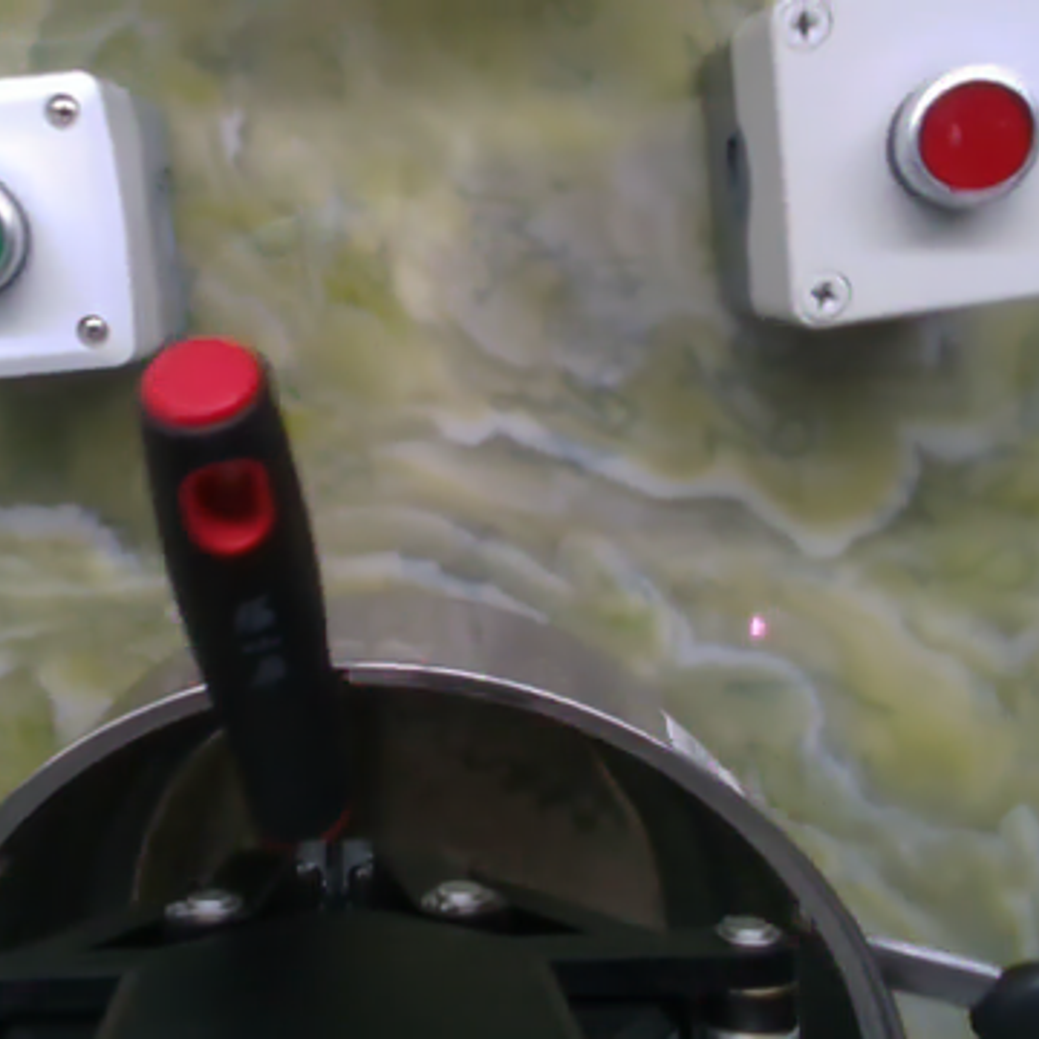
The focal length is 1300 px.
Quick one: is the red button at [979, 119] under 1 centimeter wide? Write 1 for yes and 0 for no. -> 0
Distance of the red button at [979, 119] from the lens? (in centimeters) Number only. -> 27.7
